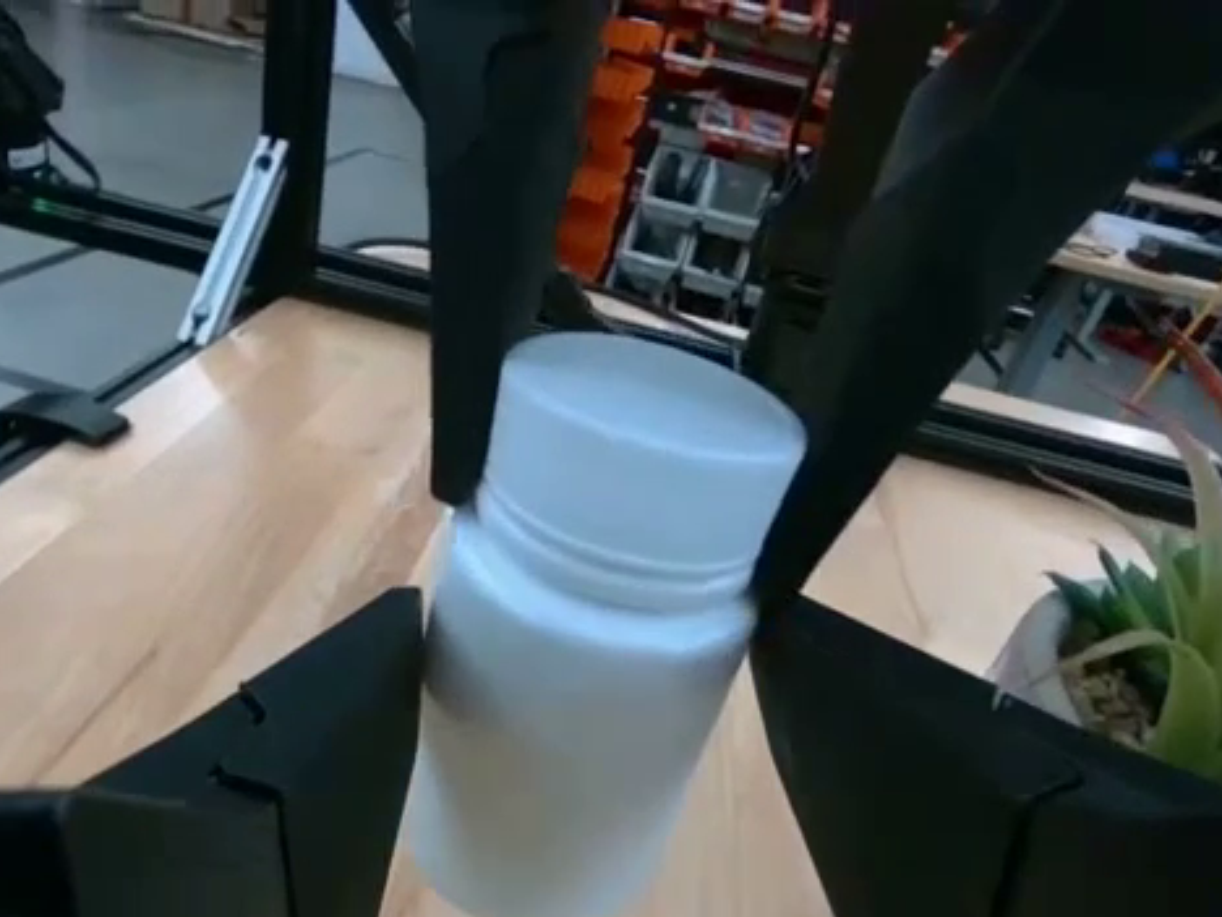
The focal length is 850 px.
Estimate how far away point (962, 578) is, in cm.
44.2
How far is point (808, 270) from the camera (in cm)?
53.7
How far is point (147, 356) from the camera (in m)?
0.494
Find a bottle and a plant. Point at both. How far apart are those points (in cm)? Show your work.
Bottle: pixel (588, 612), depth: about 8.8 cm
Plant: pixel (1220, 623), depth: about 14.9 cm
Offset across the image: about 11.9 cm
Depth offset = 14.9 - 8.8 = 6.1 cm
Total distance = sqrt(offset across the image^2 + depth offset^2) = sqrt(11.9^2 + 6.1^2) = 13.4 cm
